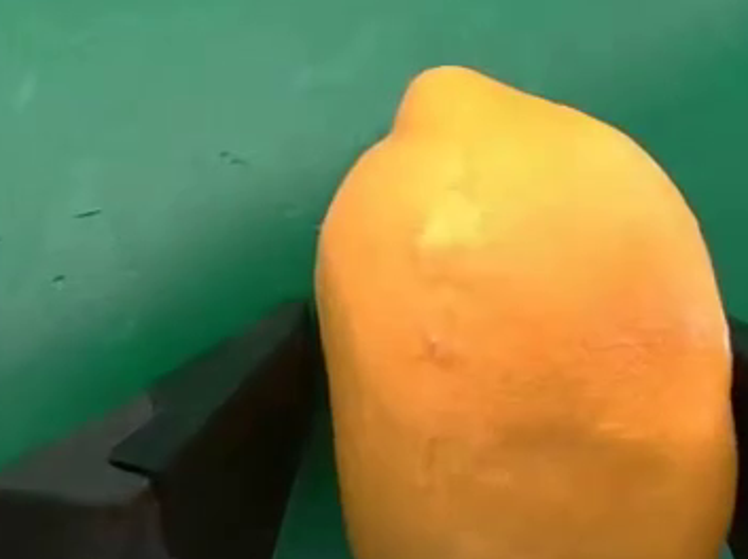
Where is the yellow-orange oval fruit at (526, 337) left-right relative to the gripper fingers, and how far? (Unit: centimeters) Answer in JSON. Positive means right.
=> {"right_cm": 0.2}
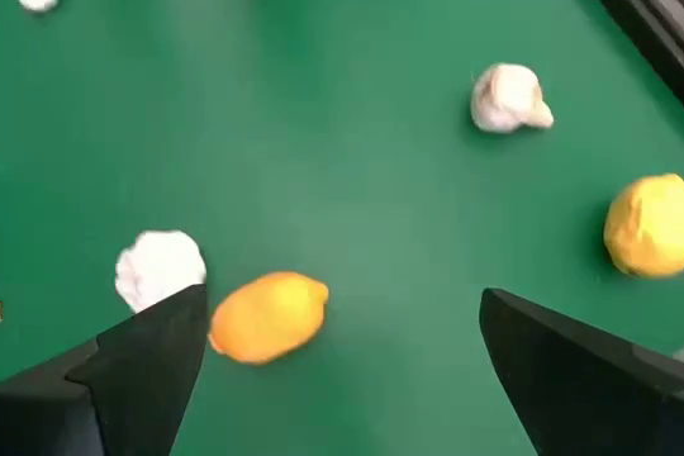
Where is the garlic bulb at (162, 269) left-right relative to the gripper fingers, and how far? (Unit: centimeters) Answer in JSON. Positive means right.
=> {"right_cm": -10.2}
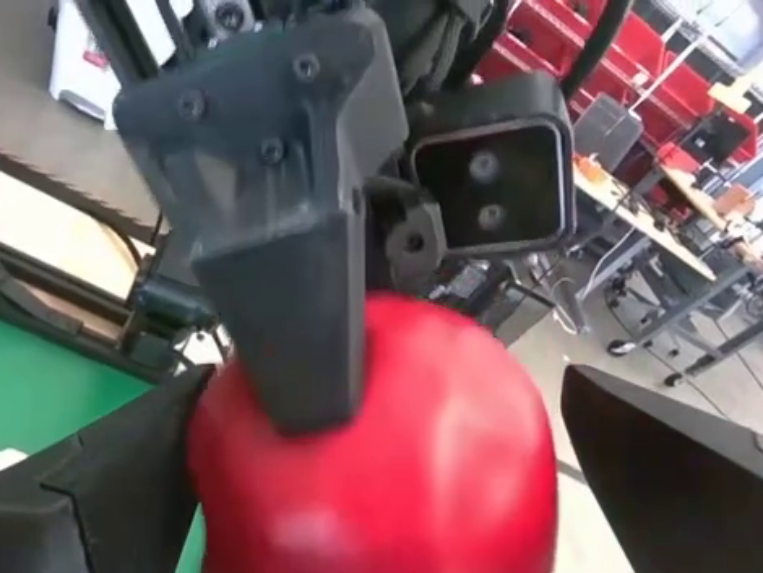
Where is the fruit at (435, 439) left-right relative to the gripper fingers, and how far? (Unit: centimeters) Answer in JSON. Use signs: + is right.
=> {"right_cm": 0.4}
